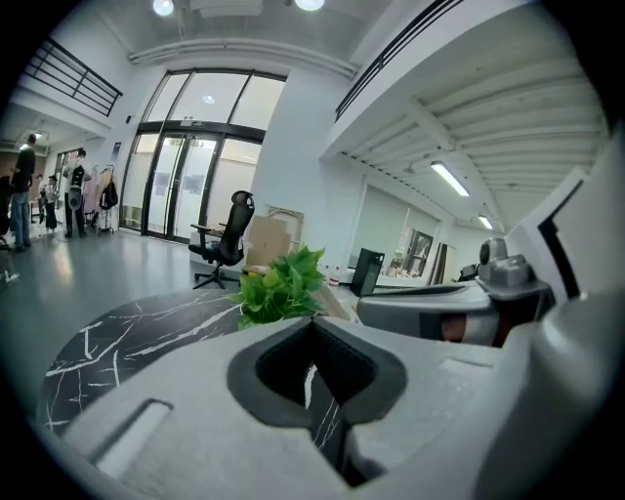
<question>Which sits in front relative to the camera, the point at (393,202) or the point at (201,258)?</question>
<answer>point at (201,258)</answer>
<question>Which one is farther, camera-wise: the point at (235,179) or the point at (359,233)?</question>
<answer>point at (359,233)</answer>
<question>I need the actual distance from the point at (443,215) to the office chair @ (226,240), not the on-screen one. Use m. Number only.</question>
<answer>6.32</answer>
